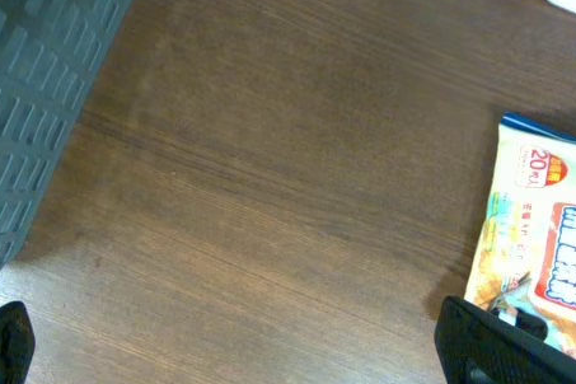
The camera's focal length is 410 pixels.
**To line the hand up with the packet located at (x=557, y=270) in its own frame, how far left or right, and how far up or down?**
280 mm right, 157 mm down

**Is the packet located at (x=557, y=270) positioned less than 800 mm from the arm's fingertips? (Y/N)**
Y

